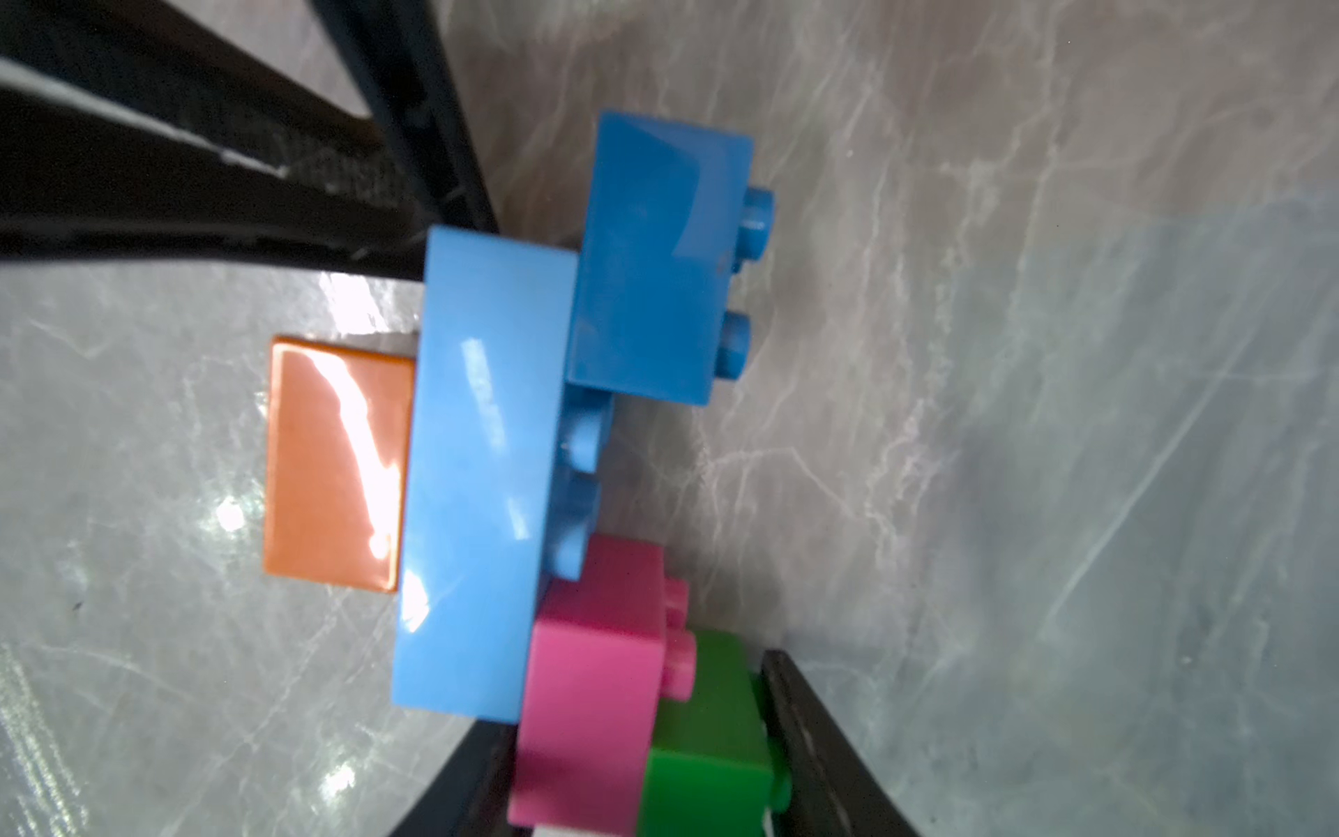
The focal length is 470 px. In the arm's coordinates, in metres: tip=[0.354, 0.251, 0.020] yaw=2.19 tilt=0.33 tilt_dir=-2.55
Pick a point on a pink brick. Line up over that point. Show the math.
Pink brick: pixel (602, 669)
Where the gripper would land: (658, 676)
Offset right in the image ≈ -0.007 m
Offset up in the image ≈ 0.019 m
Image right, in the arm's axes = (cos(yaw), sin(yaw)) = (cos(2.19), sin(2.19)) = (-0.580, 0.814)
Image up, in the arm's axes = (-sin(yaw), cos(yaw)) = (-0.814, -0.580)
Move = offset right * image right + offset up * image up = -0.007 * (-0.580, 0.814) + 0.019 * (-0.814, -0.580) = (-0.011, -0.017) m
New position = tip + move = (0.354, 0.251) + (-0.011, -0.017) = (0.343, 0.234) m
Distance to move = sqrt((-0.011)^2 + (-0.017)^2) = 0.02025 m
Lined up to begin with (within 0.02 m)? 0.02025 >= 0.02, so no
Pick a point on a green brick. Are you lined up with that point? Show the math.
Green brick: pixel (708, 765)
Where the gripper would land: (658, 676)
Offset right in the image ≈ 0.008 m
Offset up in the image ≈ 0.004 m
Image right, in the arm's axes = (cos(yaw), sin(yaw)) = (cos(2.19), sin(2.19)) = (-0.580, 0.814)
Image up, in the arm's axes = (-sin(yaw), cos(yaw)) = (-0.814, -0.580)
Move = offset right * image right + offset up * image up = 0.008 * (-0.580, 0.814) + 0.004 * (-0.814, -0.580) = (-0.008, 0.004) m
New position = tip + move = (0.354, 0.251) + (-0.008, 0.004) = (0.346, 0.255) m
Distance to move = sqrt((-0.008)^2 + 0.004^2) = 0.009 m
Lined up (within 0.02 m)? 0.009 < 0.02, so yes
